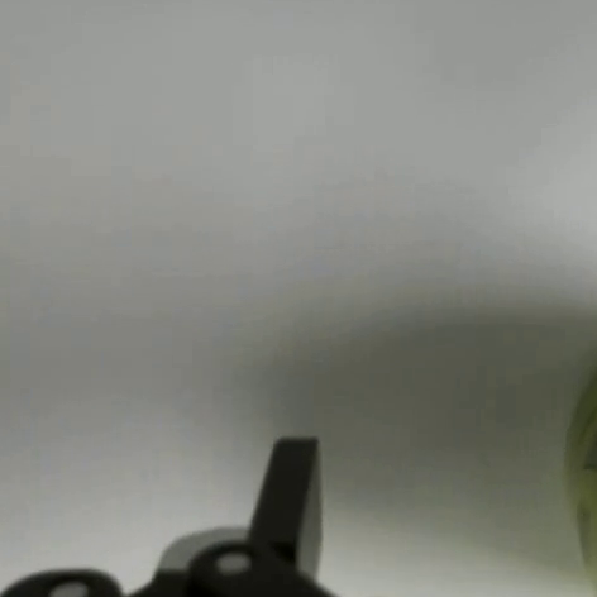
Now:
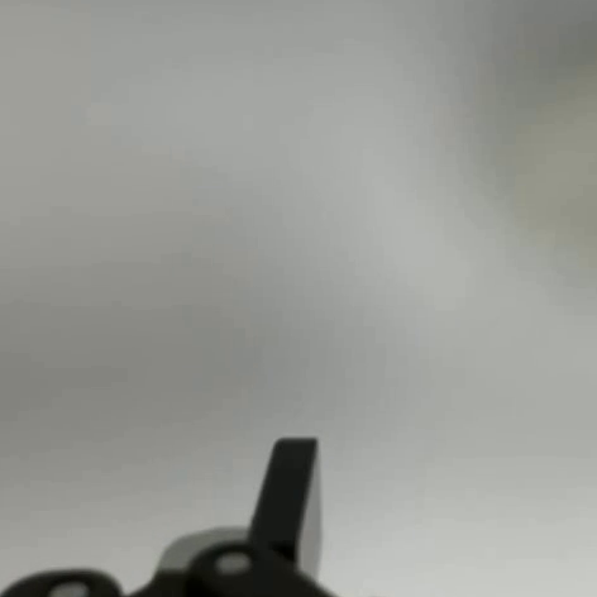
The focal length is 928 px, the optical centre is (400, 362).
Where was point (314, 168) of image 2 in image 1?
[81, 398]
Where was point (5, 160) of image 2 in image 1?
out of view
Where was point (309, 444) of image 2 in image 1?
on the gripper
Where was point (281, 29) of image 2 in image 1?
[73, 238]
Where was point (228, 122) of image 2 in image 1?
out of view
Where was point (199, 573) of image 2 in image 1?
on the gripper
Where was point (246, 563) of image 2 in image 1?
on the gripper
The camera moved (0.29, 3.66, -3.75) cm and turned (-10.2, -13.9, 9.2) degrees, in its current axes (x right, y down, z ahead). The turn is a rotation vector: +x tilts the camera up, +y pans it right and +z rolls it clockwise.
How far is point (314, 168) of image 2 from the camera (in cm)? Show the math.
In image 1: (81, 398)
Lens distortion: small
With the camera's turn undone = (81, 398) rotated by (10.2, 13.9, -9.2) degrees = (313, 265)
Shift in y = 265 - 168 = 97 px
Pixels from centre = 265 - 362 = -97 px
Depth = (focal length · move down - pixels from centre · move ahead) / shift = (928 · 3.66 - (-97) · (-3.75)) / 97 = (3396.48 - 363.75) / 97 = 3032.73 / 97 = 31.3 cm
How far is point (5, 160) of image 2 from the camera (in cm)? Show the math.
In image 1: out of view, so can't triangulate
Depth ≈ 33.6 cm
